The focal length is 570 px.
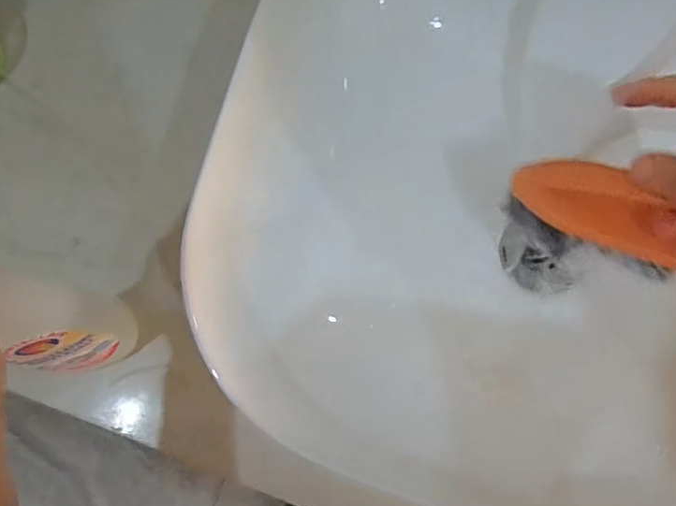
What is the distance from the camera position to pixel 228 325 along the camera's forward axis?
1.193 ft

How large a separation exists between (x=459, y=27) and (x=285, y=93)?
0.476 feet

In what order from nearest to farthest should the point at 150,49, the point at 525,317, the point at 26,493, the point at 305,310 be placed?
the point at 305,310 < the point at 525,317 < the point at 150,49 < the point at 26,493

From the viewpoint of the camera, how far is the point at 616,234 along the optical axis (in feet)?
1.210

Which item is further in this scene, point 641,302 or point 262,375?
point 641,302

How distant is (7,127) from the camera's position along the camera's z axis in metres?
0.500

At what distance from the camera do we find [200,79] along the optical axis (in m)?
0.512

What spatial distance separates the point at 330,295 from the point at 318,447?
12.4cm

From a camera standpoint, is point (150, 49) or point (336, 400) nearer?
point (336, 400)

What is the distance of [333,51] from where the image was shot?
42.2 centimetres

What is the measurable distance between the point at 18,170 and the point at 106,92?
0.106 m

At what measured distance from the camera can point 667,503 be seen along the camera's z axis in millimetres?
404

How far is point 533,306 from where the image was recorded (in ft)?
1.512

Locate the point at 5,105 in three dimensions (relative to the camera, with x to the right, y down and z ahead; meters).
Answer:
(-0.299, -0.132, 0.501)

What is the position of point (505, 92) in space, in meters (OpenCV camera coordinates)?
(0.129, -0.124, 0.470)

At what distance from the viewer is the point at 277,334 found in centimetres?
39.6

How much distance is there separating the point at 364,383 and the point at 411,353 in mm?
48

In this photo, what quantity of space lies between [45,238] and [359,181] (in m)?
0.282

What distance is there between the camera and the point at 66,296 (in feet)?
1.575

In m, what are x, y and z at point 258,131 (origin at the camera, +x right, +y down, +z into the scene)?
(-0.056, -0.082, 0.396)

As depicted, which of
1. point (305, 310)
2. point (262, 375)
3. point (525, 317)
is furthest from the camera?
point (525, 317)

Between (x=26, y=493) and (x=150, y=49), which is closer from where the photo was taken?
(x=150, y=49)

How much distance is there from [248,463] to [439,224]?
0.840 feet
